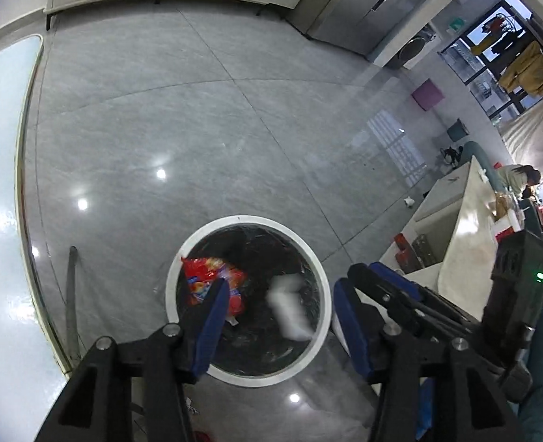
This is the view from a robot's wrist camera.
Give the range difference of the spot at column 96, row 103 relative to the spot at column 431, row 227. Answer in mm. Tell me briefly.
That's about -177 mm.
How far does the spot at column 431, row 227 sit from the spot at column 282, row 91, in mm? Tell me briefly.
Roughly 872 mm.
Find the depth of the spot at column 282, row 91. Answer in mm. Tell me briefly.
Around 1016 mm.
